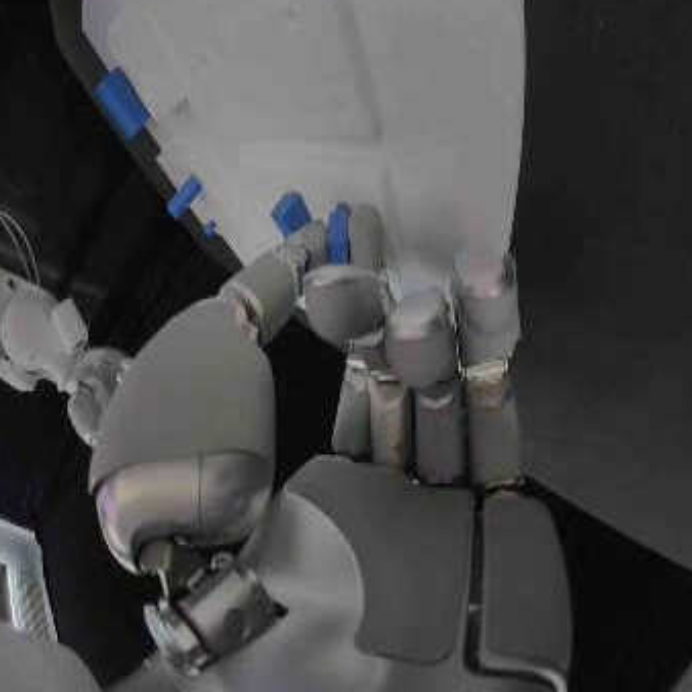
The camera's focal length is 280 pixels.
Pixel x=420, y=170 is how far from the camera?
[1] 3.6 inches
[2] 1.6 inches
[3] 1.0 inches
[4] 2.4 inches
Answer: 1
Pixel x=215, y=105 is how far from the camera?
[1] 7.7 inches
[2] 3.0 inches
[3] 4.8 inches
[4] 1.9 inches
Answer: 3
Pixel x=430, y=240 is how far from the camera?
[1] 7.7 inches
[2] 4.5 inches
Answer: 2
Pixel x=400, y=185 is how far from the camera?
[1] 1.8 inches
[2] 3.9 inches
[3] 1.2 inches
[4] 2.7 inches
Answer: 2
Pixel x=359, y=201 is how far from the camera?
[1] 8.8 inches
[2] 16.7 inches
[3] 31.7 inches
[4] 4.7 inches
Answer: 4
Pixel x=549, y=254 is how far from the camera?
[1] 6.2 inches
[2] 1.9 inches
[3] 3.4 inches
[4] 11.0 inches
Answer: 3
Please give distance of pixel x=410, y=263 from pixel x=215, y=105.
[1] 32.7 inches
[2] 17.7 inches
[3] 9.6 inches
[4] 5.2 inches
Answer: 4
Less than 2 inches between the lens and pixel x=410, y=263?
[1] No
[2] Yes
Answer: 1
